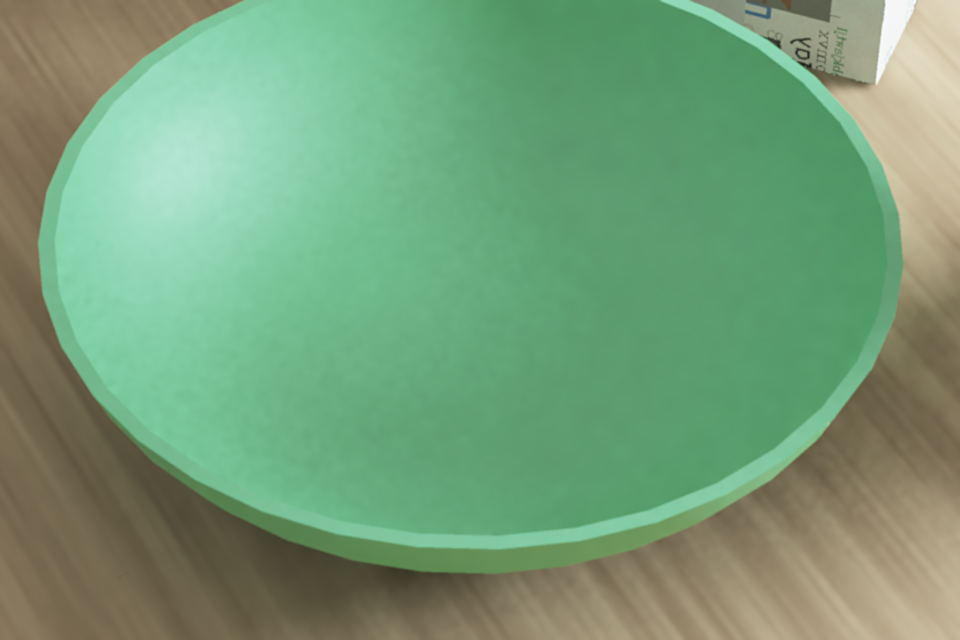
In this picture, how far from the camera is the bowl at (x=471, y=270) (millimeters)? Answer in JSON.
Answer: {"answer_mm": 709}
Between point (x=541, y=313) and the bowl at (x=471, y=270), what's the distance (millimeters)? Answer in JSON.
Answer: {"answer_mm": 18}
is point (x=529, y=180) further away than 600mm from cam
Answer in JSON.
Answer: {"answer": true}
